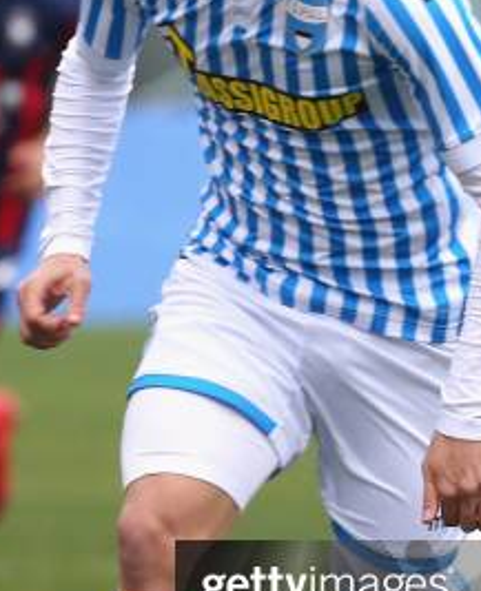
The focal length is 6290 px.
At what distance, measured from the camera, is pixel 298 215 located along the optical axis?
1129 cm

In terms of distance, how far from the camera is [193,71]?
36.2ft

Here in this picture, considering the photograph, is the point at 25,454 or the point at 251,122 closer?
the point at 251,122

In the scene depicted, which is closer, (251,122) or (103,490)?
(251,122)

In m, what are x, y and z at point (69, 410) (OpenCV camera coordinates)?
(-0.90, 0.61, 33.05)

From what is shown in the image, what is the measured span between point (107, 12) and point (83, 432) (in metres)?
19.6

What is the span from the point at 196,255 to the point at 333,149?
0.52m

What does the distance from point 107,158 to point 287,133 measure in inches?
29.1

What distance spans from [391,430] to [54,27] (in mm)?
8911

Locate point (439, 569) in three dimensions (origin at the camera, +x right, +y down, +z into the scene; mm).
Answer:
(381, 525, 12014)

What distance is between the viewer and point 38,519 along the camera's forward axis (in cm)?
2462

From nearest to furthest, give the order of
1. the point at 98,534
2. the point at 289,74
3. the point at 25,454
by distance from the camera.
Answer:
the point at 289,74, the point at 98,534, the point at 25,454

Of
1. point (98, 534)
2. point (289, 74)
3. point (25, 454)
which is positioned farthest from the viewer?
point (25, 454)

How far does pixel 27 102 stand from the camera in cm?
2082

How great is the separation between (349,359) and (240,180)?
0.38 metres

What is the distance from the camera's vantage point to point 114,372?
37.5m

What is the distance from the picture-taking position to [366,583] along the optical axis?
11.8m

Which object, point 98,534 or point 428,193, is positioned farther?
point 98,534

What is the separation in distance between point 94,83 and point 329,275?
0.62 m

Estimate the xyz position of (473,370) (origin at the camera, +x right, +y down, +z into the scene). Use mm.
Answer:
(381, 123, 10300)

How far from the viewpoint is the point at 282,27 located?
10711mm

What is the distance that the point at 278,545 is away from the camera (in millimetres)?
11230

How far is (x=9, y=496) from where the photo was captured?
26.0 meters
